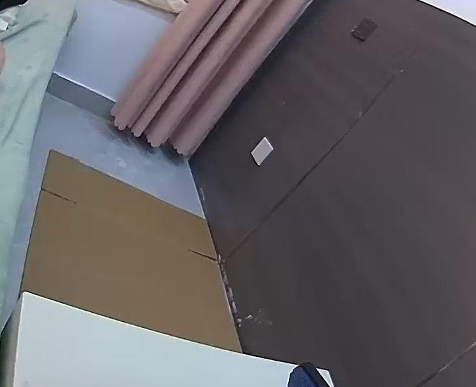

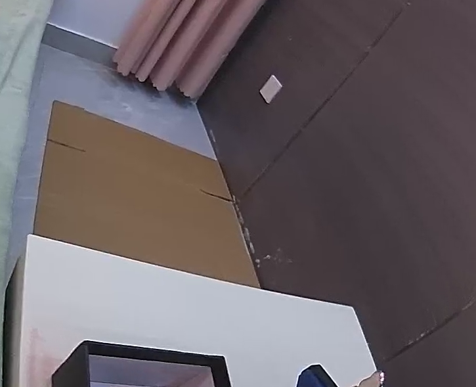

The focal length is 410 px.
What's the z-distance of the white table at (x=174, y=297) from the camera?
About 0.351 m from the camera.
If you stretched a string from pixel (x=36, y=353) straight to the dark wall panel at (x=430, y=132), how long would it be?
Estimated: 0.977 m.
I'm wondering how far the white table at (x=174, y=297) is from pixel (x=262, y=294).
My estimate is 0.124 m.
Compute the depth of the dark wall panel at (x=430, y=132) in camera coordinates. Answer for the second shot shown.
Depth: 0.930 m.
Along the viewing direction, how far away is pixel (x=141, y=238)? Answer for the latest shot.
Roughly 1.047 m.
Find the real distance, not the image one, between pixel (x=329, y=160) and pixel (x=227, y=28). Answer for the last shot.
I get 0.794 m.
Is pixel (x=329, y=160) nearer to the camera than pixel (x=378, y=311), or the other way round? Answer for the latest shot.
Going with pixel (x=378, y=311).
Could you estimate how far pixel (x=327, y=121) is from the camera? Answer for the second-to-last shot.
Roughly 1.344 m.
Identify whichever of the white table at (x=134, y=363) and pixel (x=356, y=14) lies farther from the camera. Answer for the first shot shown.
Pixel (x=356, y=14).
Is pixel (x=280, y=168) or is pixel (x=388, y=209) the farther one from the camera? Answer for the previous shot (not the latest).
Pixel (x=280, y=168) is the farther one.
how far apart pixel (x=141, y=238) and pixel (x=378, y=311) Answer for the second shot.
Straight line: 0.635 m.
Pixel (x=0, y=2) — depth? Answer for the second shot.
It's about 0.588 m away.
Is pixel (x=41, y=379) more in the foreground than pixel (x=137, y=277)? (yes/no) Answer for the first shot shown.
yes
